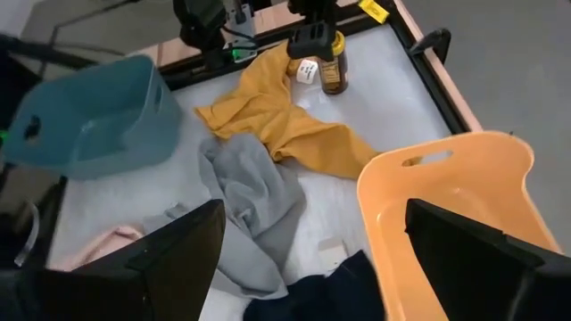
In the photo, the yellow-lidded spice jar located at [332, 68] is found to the right of the gripper.
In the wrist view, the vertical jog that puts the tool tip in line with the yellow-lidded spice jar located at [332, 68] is 0.032 meters up.
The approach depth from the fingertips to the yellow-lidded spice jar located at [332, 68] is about 0.416 meters.
